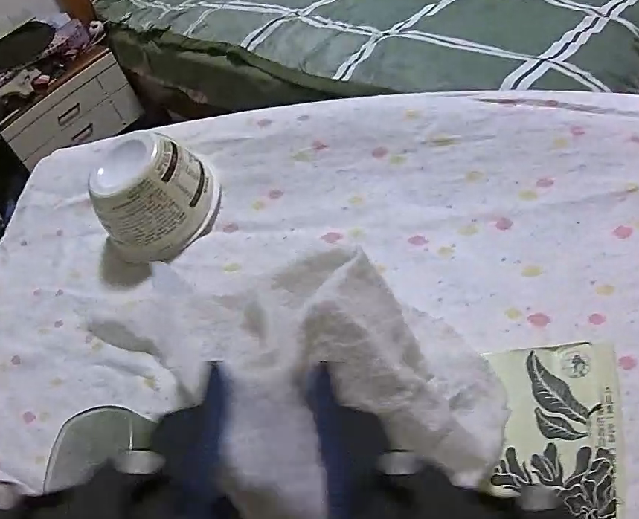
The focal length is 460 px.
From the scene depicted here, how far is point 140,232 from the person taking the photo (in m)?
0.276

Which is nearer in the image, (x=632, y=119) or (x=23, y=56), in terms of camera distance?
(x=632, y=119)

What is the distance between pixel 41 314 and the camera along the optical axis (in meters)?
0.289

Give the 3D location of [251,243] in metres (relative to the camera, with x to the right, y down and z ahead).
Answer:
(-0.042, -0.010, 0.280)

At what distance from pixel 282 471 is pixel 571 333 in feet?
0.514

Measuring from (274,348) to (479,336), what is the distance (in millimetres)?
121

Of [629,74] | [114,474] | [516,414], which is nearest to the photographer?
[114,474]

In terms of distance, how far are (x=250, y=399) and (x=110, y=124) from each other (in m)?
2.017

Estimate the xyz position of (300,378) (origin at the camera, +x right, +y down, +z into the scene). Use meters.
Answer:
(-0.004, 0.030, 0.114)

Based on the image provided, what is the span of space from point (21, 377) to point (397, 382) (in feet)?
0.858

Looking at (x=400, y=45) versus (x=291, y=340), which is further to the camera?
(x=400, y=45)

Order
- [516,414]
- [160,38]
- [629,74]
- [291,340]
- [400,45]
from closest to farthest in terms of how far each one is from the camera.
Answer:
[291,340], [516,414], [629,74], [400,45], [160,38]

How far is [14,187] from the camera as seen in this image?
167.4cm

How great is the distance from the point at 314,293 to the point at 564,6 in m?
0.939

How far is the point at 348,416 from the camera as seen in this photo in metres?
0.096

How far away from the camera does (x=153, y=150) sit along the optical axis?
269 millimetres

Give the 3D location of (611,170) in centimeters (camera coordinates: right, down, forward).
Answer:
(17.6, -5.2, 23.0)

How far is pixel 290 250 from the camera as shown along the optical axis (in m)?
0.266

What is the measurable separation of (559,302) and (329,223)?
139 mm

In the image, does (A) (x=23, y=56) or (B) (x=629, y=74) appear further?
(A) (x=23, y=56)

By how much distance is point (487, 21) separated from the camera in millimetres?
750

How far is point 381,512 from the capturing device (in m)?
0.069

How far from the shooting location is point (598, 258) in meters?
0.208
